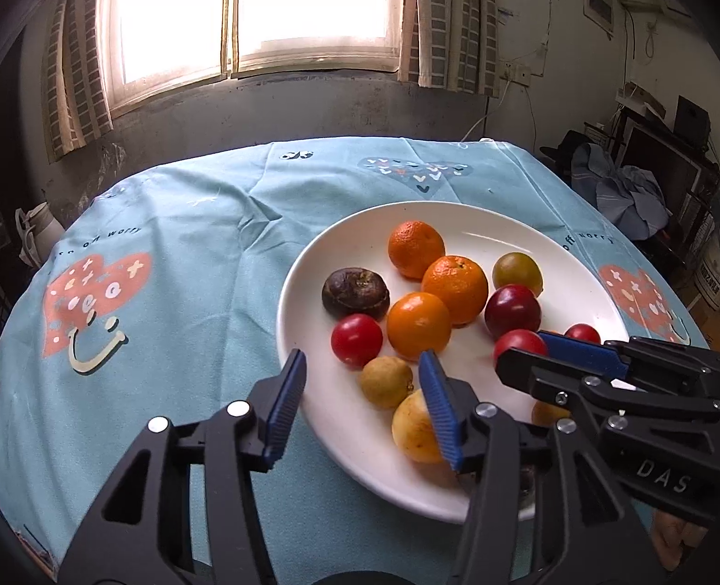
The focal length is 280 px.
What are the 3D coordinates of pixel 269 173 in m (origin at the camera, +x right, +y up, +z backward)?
(-0.125, 0.163, -0.353)

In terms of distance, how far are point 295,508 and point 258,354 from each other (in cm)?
9.6

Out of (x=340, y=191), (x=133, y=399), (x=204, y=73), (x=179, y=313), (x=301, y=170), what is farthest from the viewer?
(x=204, y=73)

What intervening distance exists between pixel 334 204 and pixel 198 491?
273 mm

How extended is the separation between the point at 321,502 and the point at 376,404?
6.0 cm

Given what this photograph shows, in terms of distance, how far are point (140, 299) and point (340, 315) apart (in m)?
0.168

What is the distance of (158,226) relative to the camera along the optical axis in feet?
0.789

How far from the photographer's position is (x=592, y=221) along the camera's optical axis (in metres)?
0.295

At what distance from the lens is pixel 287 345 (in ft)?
0.457

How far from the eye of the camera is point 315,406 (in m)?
0.120

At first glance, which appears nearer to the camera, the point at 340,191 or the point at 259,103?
the point at 340,191

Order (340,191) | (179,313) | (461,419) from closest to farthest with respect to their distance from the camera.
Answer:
1. (461,419)
2. (179,313)
3. (340,191)

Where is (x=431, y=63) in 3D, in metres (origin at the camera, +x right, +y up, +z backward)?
(0.191, 0.605, -0.550)

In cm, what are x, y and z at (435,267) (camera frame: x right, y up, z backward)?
(4.8, 1.6, -17.7)

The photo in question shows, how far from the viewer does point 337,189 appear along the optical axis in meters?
0.298

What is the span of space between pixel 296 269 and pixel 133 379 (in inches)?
5.50

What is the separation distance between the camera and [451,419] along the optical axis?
0.077 m

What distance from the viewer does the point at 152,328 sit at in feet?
0.544

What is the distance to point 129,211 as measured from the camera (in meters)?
0.297

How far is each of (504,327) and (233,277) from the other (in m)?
0.201

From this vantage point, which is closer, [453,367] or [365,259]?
[453,367]

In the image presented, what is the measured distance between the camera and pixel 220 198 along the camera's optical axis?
29.2cm
